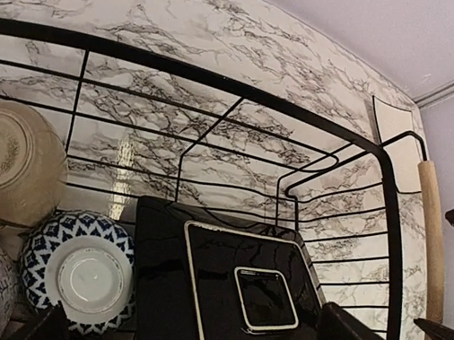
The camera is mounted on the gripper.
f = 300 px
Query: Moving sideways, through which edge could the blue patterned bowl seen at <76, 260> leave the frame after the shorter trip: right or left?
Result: Left
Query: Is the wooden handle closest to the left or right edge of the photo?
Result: Right
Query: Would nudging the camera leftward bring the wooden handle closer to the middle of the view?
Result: No
